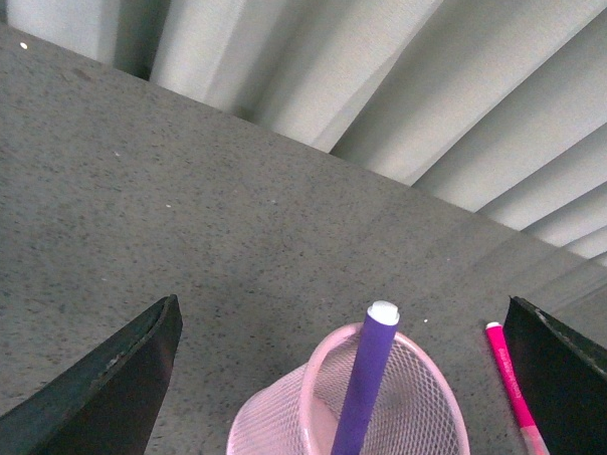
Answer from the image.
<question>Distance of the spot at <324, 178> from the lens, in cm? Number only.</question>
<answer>42.9</answer>
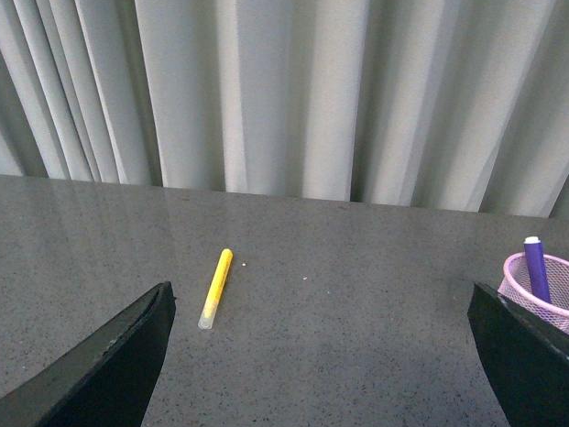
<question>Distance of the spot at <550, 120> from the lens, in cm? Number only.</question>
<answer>57.5</answer>
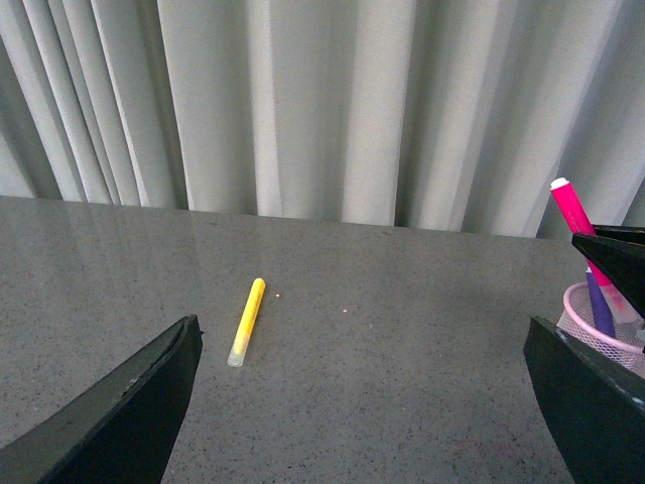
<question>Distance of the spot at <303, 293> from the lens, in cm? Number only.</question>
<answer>51.1</answer>
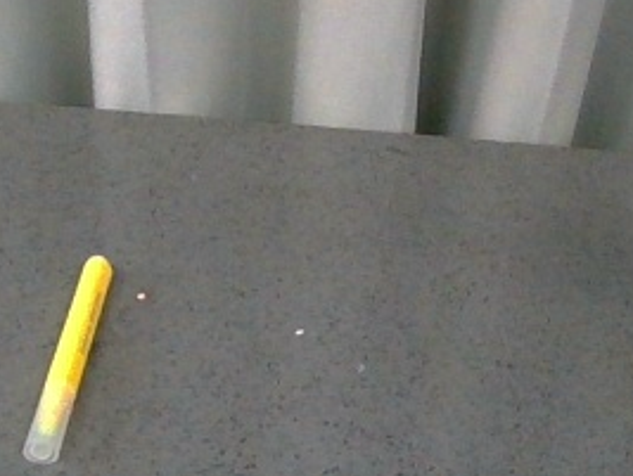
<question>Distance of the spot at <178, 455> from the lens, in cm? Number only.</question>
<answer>41.4</answer>
